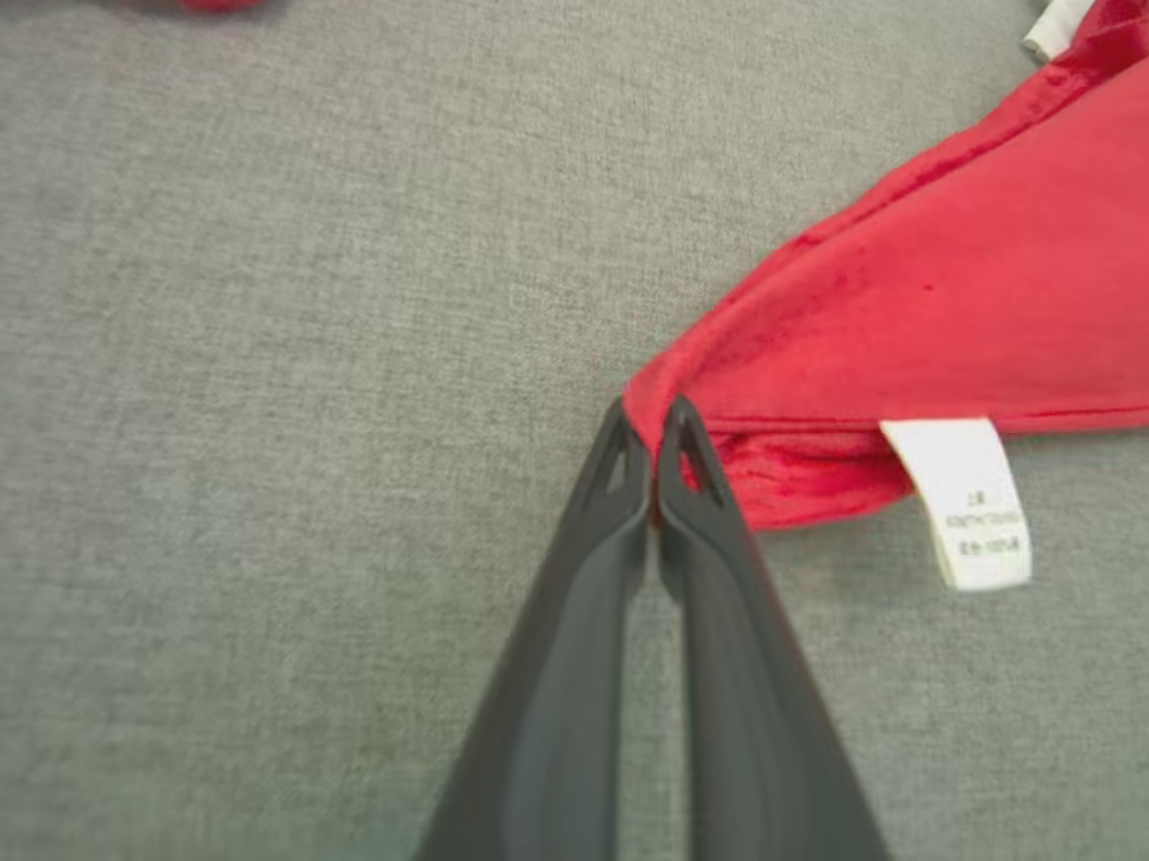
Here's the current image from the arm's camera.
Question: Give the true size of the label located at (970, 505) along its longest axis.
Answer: ~3.2 centimetres.

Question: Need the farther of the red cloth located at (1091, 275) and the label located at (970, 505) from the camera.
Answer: The red cloth.

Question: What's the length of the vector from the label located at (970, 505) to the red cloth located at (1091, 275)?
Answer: ~8.4 centimetres.

